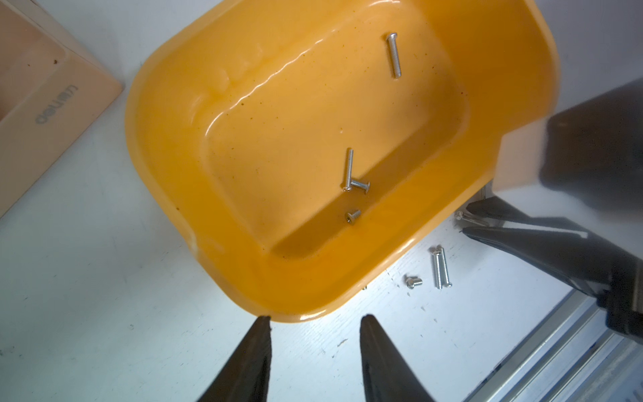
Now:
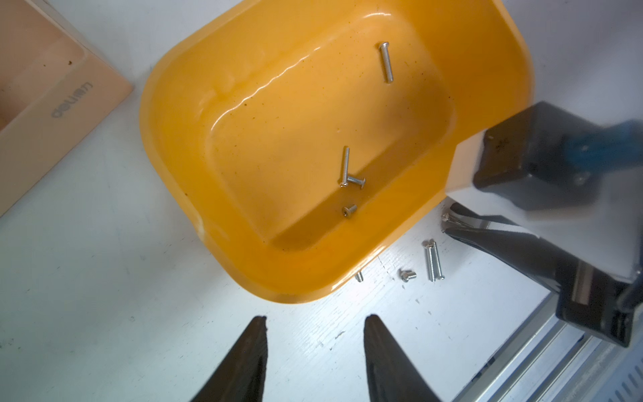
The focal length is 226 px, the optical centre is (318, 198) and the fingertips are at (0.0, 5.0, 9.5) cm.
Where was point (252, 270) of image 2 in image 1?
[249, 286]
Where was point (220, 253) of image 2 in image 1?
[214, 270]
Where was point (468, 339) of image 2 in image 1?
[475, 347]
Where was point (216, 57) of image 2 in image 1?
[207, 55]
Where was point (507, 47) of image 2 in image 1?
[531, 39]
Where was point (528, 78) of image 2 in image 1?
[554, 75]
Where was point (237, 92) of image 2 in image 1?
[233, 92]
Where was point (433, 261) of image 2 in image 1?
[440, 267]
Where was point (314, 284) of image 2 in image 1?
[315, 301]
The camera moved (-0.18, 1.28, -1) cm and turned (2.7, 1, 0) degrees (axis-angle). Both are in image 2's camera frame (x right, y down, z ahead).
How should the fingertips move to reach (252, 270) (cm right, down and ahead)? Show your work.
Match in image 1: (249, 286)
Lens distortion: small
Without the rotation = (249, 286) rotated by (-2.7, -1, 0) degrees = (243, 299)
Parallax in y = 299 − 270 = 29 px
Pixels from centre = 299 − 198 = 101 px
Depth = (focal length × move down − pixels from centre × move ahead) / parallax = (226 × 1.28 − 101 × (-1)) / 29 = (289.28 − (-101)) / 29 = 390.28 / 29 = 13.5 cm
Right of the camera ≈ -3.9 cm
Down from the camera ≈ 4.0 cm
From the fingertips = (right, down, depth) − fingertips = (-3.9, 4.0, 13.5) − (0.0, 5.0, 9.5) = (-3.9, -1.0, 4.0) cm
Between the fingers? no
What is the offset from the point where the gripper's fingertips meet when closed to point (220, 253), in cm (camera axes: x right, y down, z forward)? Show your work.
Match in image 1: (214, 270)
Lens distortion: small
Without the rotation = (214, 270) rotated by (-2.7, -1, 0) degrees = (207, 283)
Parallax in y = 283 − 253 = 30 px
Pixels from centre = 283 − 198 = 85 px
Depth = (focal length × move down − pixels from centre × move ahead) / parallax = (226 × 1.28 − 85 × (-1)) / 30 = (289.28 − (-85)) / 30 = 374.28 / 30 = 12.5 cm
Right of the camera = (x − centre x) × depth / focal length = (220 − 318) × 12.5 / 226 = -5.4 cm
Down from the camera = (y − centre y) × depth / focal length = (253 − 198) × 12.5 / 226 = 3.0 cm
From the fingertips = (right, down, depth) − fingertips = (-5.4, 3.0, 12.5) − (0.0, 5.0, 9.5) = (-5.4, -2.0, 3.0) cm
Between the fingers? no
